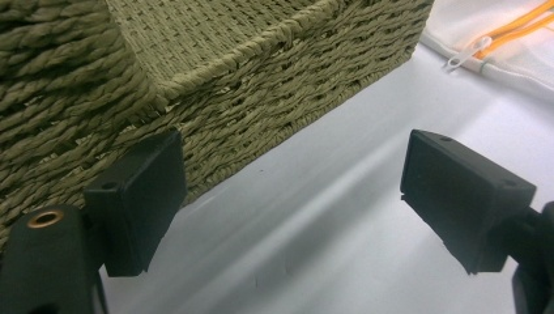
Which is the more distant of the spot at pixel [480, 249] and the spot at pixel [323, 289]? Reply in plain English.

Out of the spot at pixel [480, 249] and the spot at pixel [323, 289], the one further from the camera is the spot at pixel [323, 289].

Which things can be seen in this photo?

In view are a woven basket, a white surface, a pale item with a zipper and orange strips, and dark gripper jaws.

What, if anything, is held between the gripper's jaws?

The gripper isn't holding anything.

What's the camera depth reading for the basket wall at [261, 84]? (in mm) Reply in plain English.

The camera is separated from the basket wall at [261, 84] by 118 millimetres.

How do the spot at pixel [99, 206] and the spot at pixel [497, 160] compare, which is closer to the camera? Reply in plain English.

Of the spot at pixel [99, 206] and the spot at pixel [497, 160], the one in front from the camera's view is the spot at pixel [99, 206].

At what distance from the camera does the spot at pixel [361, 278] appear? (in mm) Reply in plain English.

Measured from the camera, the spot at pixel [361, 278] is 118 millimetres away.

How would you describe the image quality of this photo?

The photo is a little soft and grainy, but its main items are easy to make out.

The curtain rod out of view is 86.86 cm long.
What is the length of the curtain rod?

86.86 cm

